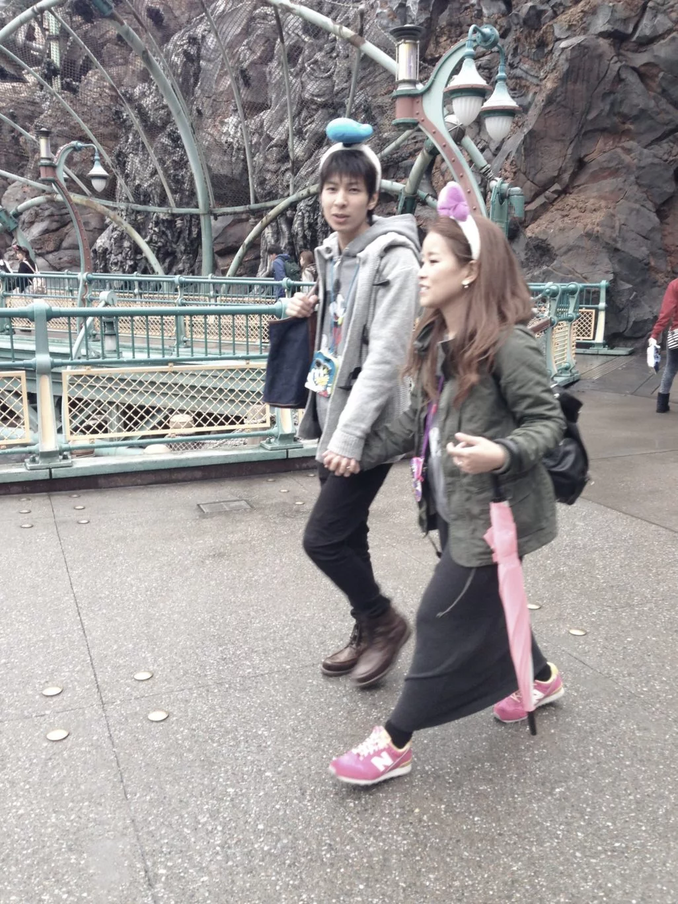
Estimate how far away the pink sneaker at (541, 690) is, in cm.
274.4
